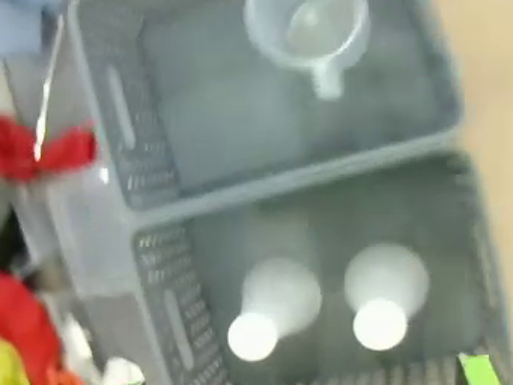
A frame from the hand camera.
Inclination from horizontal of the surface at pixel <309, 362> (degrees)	1
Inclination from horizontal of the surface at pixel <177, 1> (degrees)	84
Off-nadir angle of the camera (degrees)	16
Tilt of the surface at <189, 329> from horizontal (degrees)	87
